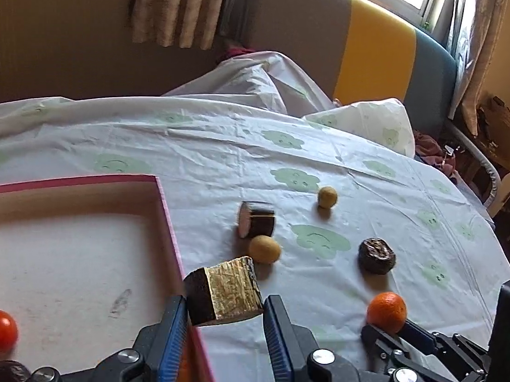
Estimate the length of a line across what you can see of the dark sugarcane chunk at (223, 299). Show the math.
Physical size ≈ 2.5 cm
Opposite edges: (215, 265), (229, 323)
Size in the image = √((229 - 215)² + (323 - 265)²) = 60 px
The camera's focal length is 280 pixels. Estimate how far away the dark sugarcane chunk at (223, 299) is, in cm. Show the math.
Distance = focal length · physical size / size in the image = 280 · 2.5 / 60 = 11.7 cm
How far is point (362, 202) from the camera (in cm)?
34.9
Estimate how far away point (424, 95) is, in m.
0.99
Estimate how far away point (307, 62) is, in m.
0.89
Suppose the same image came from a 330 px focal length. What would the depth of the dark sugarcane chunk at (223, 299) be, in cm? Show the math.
Distance = focal length · physical size / size in the image = 330 · 2.5 / 60 = 13.8 cm
